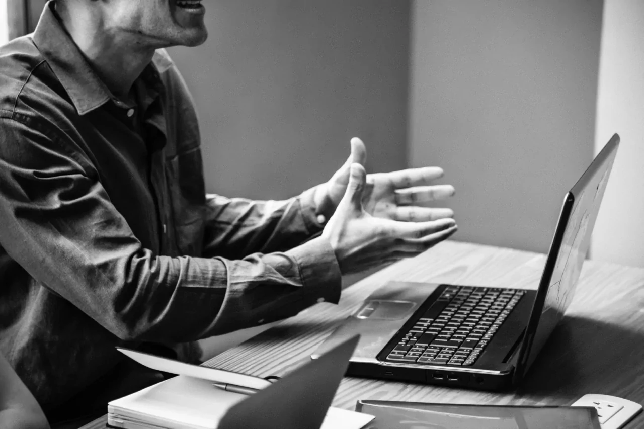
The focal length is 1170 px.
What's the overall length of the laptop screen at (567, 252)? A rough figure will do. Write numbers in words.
Thirty-four centimetres
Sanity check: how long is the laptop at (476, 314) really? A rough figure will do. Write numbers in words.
Forty-seven centimetres
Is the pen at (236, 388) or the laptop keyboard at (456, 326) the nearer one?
The pen
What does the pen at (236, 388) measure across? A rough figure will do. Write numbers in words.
One centimetre
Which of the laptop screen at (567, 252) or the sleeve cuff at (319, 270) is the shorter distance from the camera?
The laptop screen
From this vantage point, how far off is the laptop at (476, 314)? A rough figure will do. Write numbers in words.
One hundred seventy centimetres
